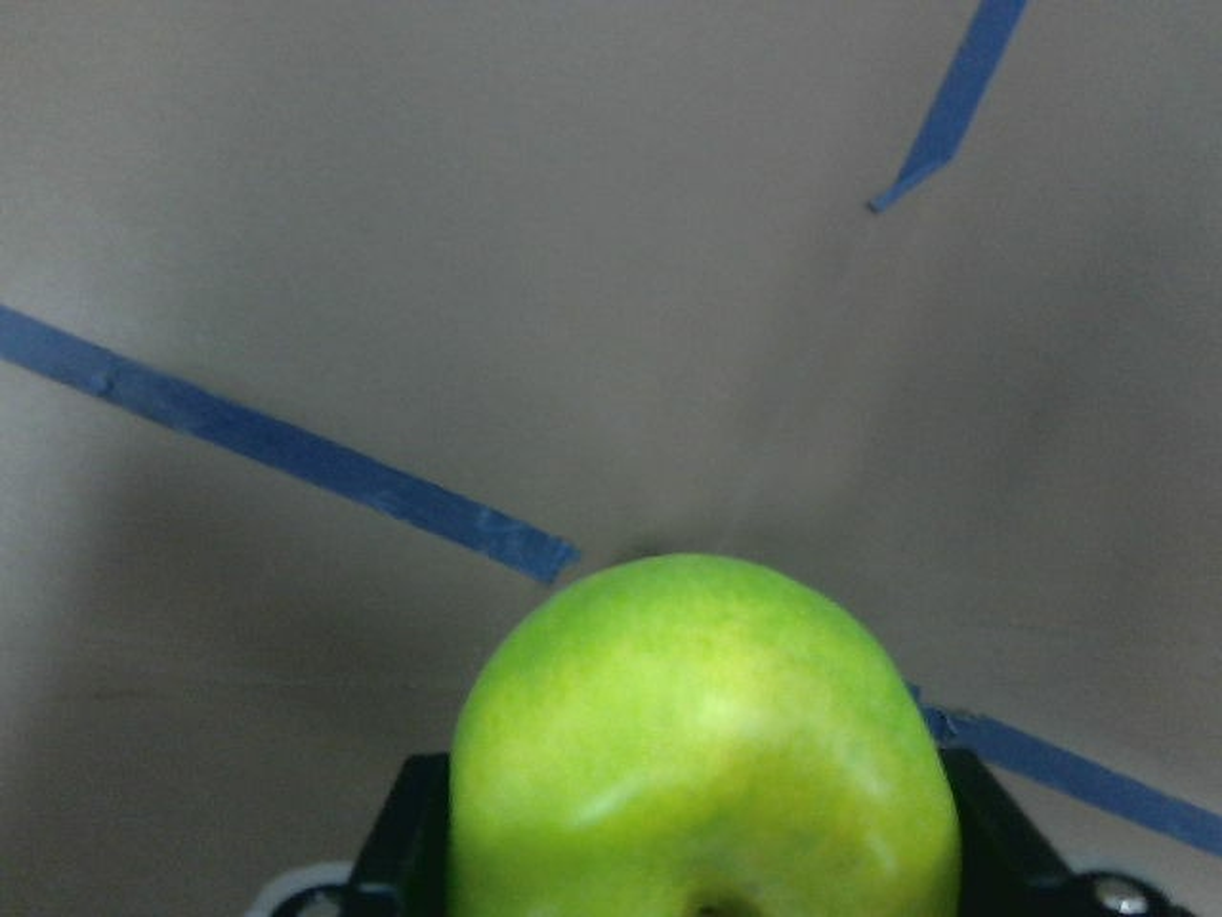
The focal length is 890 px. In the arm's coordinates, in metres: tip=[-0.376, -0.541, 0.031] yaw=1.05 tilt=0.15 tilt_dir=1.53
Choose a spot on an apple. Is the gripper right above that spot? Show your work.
Apple: pixel (690, 740)
Spot straight below the gripper: (684, 779)
Gap right in the picture ≈ -0.007 m
Gap up in the picture ≈ 0.022 m
Picture right, in the arm's axes = (cos(yaw), sin(yaw)) = (cos(1.05), sin(1.05)) = (0.498, 0.867)
Picture up, in the arm's axes = (-sin(yaw), cos(yaw)) = (-0.867, 0.498)
Move = gap right * picture right + gap up * picture up = -0.007 * (0.498, 0.867) + 0.022 * (-0.867, 0.498) = (-0.023, 0.005) m
New position = tip + move = (-0.376, -0.541) + (-0.023, 0.005) = (-0.399, -0.536) m
Distance to move = sqrt((-0.023)^2 + 0.005^2) = 0.024 m
Lined up (within 0.02 m)? 0.024 >= 0.02, so no
